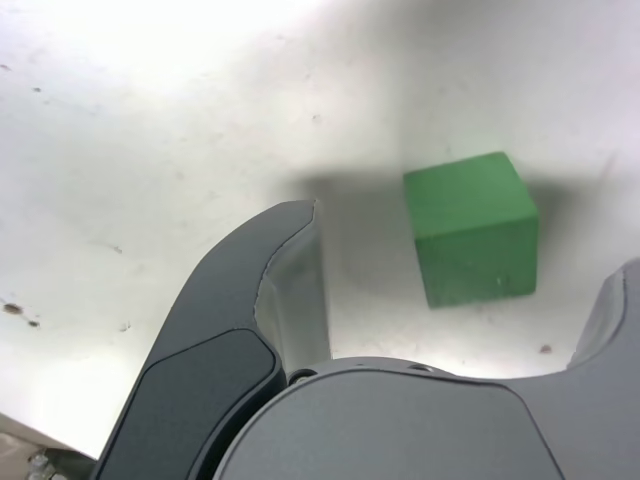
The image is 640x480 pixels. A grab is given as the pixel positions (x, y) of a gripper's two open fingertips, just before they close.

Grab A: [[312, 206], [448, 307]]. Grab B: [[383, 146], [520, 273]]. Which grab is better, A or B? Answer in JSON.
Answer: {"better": "B", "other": "slips"}

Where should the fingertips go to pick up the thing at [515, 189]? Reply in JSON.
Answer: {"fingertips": [[384, 230], [547, 200]]}

